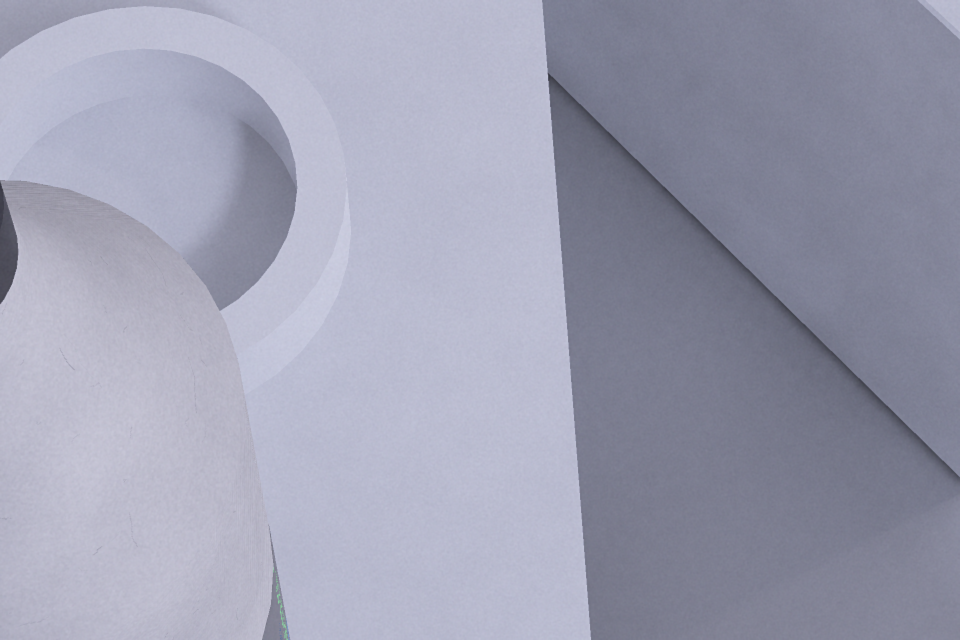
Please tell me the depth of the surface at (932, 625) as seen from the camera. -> about 1040 mm
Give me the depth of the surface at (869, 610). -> about 1043 mm
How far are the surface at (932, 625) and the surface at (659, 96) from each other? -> about 181 mm
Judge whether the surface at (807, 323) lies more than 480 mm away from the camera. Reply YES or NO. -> YES
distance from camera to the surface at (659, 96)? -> about 1050 mm
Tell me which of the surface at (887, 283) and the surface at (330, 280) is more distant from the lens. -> the surface at (887, 283)
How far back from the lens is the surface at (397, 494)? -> about 812 mm
